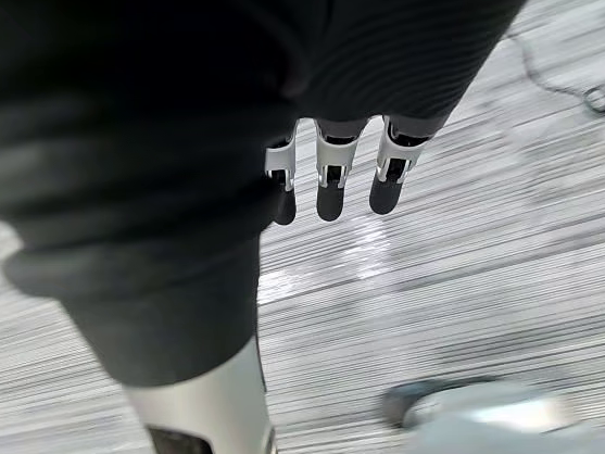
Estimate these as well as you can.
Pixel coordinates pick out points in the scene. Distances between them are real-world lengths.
How far apart, point to point, are the point at column 570, row 284 and the point at column 204, row 300?
Answer: Between the point at column 570, row 284 and the point at column 204, row 300, the distance is 603 mm.
Camera-to-point at column 512, row 238 range?
Answer: In this image, the depth of the point at column 512, row 238 is roughly 525 mm.
What depth would a depth sensor at the camera report for the point at column 204, row 300?
Answer: The camera is separated from the point at column 204, row 300 by 60 mm.
Estimate the distance from the camera to the point at column 582, row 224.
Answer: In this image, the depth of the point at column 582, row 224 is roughly 503 mm.
How far are the point at column 380, row 99 and the point at column 582, row 224 from each other?
Answer: Straight-line distance, the point at column 380, row 99 to the point at column 582, row 224: 586 mm.
please estimate depth for the point at column 410, row 191
Answer: Relative to the camera, the point at column 410, row 191 sits at a depth of 592 mm.
Where along the depth axis is the point at column 570, row 284, counting from the camera?
Answer: The range from the camera to the point at column 570, row 284 is 486 mm.
Straight-line distance, the point at column 512, row 238 to the point at column 288, row 232?
Answer: The distance of the point at column 512, row 238 from the point at column 288, row 232 is about 381 mm.
